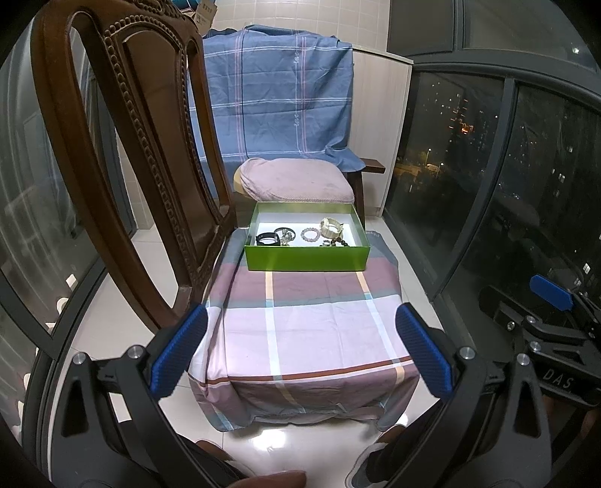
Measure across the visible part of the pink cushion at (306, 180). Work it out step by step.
Actual size ≈ 37.6 cm
Opposite edges: (240, 179), (347, 181)
Apparent size = √((347 - 240)² + (181 - 179)²) = 107 px
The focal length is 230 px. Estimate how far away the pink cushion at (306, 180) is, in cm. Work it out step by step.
Depth = focal length · actual size / apparent size = 230 · 37.6 / 107 = 80.8 cm
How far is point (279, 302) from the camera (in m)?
0.45
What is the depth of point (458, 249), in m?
0.81
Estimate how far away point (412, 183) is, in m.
1.23
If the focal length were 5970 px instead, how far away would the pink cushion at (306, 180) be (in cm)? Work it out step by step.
Depth = focal length · actual size / apparent size = 5970 · 37.6 / 107 = 2097.9 cm
